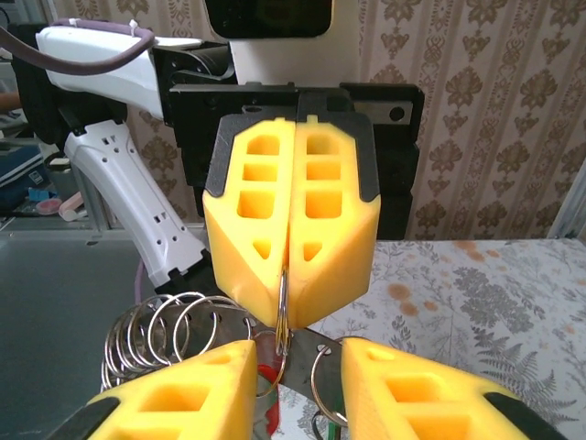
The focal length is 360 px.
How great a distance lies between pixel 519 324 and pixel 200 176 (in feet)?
1.929

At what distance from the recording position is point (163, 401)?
0.069 m

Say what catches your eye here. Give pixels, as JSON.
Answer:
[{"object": "thin silver ring", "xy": [285, 310]}, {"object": "red tag", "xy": [266, 407]}]

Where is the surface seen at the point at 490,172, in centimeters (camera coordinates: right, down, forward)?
(40.9, -9.9, 74.5)

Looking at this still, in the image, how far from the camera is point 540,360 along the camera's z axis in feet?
1.636

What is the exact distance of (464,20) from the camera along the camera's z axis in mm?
589

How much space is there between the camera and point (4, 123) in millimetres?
1167

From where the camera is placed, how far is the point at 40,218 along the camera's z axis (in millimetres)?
775

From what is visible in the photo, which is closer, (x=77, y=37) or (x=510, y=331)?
(x=77, y=37)

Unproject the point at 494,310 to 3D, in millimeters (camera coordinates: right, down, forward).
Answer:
(325, 147, 578)

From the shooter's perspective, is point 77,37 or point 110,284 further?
point 110,284

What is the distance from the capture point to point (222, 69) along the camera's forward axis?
0.247 metres

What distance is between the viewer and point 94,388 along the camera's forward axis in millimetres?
448

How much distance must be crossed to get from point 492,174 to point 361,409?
31.42 inches

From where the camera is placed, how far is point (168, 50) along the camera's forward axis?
255 mm

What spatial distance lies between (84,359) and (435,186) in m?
0.696

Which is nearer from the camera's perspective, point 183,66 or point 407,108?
point 407,108

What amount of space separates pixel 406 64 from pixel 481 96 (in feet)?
0.525
